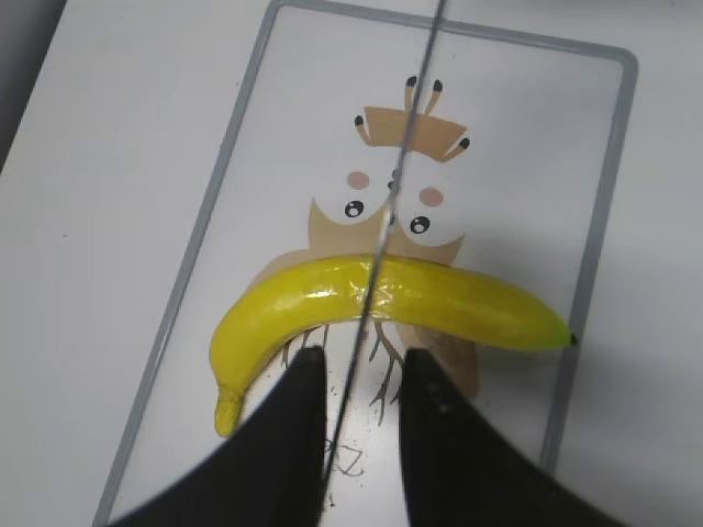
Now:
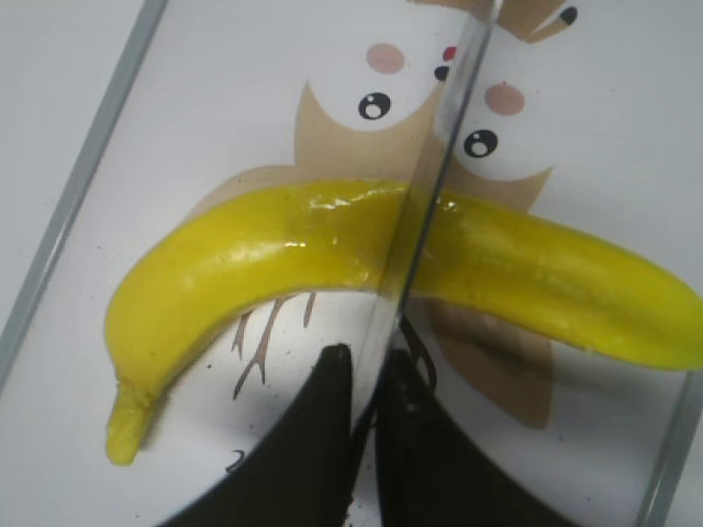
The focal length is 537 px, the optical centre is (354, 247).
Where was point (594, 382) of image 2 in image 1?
[506, 365]
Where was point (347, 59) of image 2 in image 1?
[335, 183]
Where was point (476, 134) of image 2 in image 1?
[416, 219]
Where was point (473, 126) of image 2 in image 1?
[414, 215]
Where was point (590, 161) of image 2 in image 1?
[487, 229]
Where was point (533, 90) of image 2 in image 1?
[447, 190]
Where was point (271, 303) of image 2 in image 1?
[302, 334]
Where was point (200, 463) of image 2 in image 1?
hidden
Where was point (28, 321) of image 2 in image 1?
[160, 359]
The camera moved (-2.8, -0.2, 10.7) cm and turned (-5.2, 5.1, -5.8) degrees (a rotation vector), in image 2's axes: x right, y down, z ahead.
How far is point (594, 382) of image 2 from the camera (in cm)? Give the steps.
Match in image 1: (506, 365)
Lens distortion: small
With the camera's turn undone = (506, 365) rotated by (5.2, -5.1, 5.8) degrees = (444, 325)
Shift in x = 444 - 594 = -150 px
Pixels from centre = 444 - 354 = 90 px
Depth = (focal length × move right - pixels from centre × move ahead) / shift = (537 × (-2.8) - 90 × 10.7) / (-150) = (-1503.6 - 963) / (-150) = -2466.6 / (-150) = 16.4 cm
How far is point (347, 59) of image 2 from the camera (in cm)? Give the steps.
Match in image 1: (335, 183)
Lens distortion: small
With the camera's turn undone = (335, 183) rotated by (5.2, -5.1, 5.8) degrees = (295, 128)
Shift in y = 128 - 59 = 69 px
Pixels from centre = 128 - 247 = -119 px
Depth = (focal length × move down - pixels from centre × move ahead) / shift = (537 × (-0.2) - (-119) × 10.7) / 69 = (-107.4 - (-1273.3)) / 69 = 1165.9 / 69 = 16.9 cm
